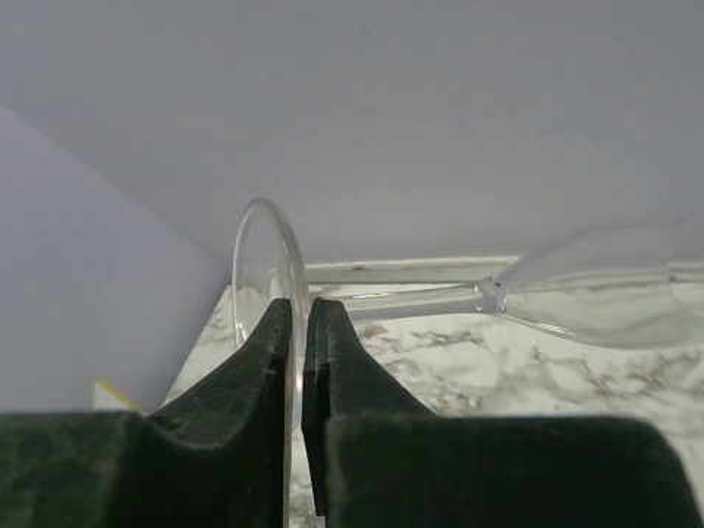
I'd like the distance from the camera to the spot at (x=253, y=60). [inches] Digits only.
22.2

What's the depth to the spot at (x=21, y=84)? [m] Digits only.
0.793

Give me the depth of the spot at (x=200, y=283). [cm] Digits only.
109.5

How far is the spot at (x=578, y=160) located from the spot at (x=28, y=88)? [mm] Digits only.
739

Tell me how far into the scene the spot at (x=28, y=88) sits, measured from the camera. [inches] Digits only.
31.3

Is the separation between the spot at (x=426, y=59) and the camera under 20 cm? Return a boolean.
False

